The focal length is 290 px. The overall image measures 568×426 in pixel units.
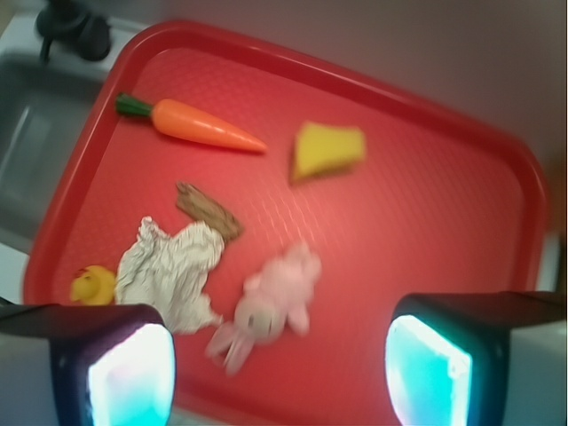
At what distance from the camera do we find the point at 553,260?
0.911 feet

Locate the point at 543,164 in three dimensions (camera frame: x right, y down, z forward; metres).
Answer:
(0.294, -0.057, 0.286)

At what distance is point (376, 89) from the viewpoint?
10.64 inches

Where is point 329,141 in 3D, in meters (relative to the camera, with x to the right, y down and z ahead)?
(0.050, -0.063, 0.245)

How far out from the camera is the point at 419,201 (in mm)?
273

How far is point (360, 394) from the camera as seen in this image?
9.72 inches

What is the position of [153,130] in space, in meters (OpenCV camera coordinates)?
(-0.104, -0.078, 0.259)

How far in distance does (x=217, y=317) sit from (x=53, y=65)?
289mm

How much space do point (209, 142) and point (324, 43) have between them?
0.483ft

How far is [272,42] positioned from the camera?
0.28 m

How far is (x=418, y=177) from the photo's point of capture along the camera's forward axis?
276 millimetres

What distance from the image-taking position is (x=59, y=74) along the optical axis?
0.871 ft

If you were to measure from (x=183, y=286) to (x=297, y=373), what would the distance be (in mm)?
122

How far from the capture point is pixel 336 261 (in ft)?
0.85

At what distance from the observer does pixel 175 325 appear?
0.758ft

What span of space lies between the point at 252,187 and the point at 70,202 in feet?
0.51

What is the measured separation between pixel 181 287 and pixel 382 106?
0.24 meters

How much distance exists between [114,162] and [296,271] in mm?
183
